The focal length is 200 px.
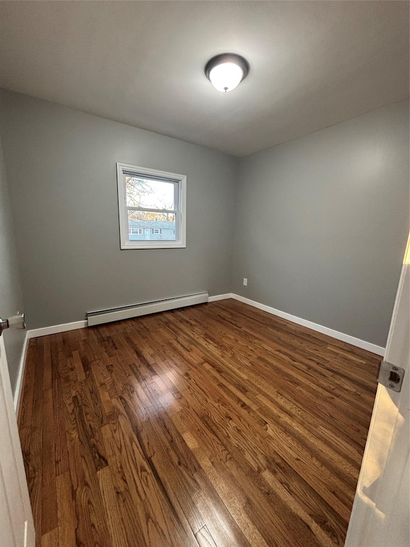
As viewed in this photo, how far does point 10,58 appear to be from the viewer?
5.05 ft

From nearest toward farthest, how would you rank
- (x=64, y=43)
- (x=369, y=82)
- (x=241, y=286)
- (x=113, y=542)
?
(x=113, y=542), (x=64, y=43), (x=369, y=82), (x=241, y=286)

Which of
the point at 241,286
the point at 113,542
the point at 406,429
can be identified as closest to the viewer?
the point at 406,429

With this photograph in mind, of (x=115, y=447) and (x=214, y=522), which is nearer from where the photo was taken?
(x=214, y=522)

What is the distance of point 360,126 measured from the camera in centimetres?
214

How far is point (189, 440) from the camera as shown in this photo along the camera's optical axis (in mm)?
1218

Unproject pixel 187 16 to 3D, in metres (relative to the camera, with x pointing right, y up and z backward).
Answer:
(-0.11, 1.55, -1.23)

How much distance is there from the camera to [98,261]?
259 centimetres

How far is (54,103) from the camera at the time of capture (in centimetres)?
210

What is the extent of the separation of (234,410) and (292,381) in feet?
2.08

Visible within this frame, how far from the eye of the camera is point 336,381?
178cm

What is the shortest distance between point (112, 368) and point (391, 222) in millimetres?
3059

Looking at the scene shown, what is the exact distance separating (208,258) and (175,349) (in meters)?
1.79

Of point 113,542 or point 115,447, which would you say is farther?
point 115,447

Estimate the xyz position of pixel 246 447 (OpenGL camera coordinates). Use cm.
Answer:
(24, -102, -119)

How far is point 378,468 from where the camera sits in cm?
52

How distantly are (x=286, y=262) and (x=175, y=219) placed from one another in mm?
1789

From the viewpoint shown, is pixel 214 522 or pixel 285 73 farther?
pixel 285 73

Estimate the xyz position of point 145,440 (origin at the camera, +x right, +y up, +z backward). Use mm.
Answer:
(-358, -999, -1210)

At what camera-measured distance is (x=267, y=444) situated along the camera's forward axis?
3.98ft

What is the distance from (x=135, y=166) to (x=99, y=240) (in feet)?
3.50

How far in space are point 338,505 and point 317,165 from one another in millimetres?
2989

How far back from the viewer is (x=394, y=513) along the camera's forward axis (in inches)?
17.8
